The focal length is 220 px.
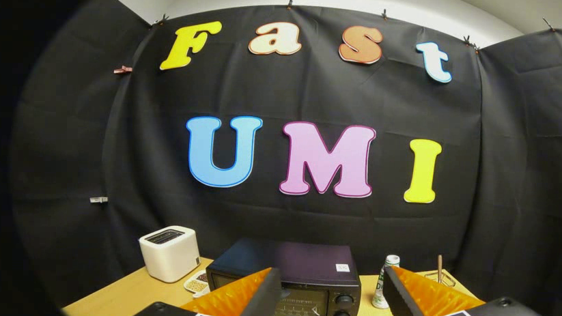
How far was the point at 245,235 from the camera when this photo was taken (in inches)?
32.80

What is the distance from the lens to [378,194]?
80.2 cm

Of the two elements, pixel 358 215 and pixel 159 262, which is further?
pixel 358 215

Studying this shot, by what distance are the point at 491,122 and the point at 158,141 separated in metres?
1.605

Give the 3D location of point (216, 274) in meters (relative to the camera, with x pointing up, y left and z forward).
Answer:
(-0.273, 0.155, 0.406)

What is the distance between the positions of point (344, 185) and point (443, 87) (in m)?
0.756

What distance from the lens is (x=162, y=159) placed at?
2.903 ft

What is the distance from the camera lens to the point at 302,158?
0.839m

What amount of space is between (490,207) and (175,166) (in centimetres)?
142.7

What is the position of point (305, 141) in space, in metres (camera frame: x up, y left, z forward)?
(0.072, -0.091, 0.845)

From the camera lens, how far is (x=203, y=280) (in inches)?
23.02

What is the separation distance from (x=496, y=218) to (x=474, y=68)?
99.4cm

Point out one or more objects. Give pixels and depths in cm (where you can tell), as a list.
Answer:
- white pop-up toaster [169, 253]: 56.9 cm
- small white bottle [381, 297]
- black toaster oven [302, 286]: 36.3 cm
- tray [440, 270]: 44.6 cm
- small patterned dish [196, 283]: 56.3 cm

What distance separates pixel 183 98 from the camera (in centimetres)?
90.2

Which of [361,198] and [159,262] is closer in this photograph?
[159,262]

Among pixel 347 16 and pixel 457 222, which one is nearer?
pixel 457 222

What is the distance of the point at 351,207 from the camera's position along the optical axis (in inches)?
31.73

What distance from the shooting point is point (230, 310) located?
8.5 cm
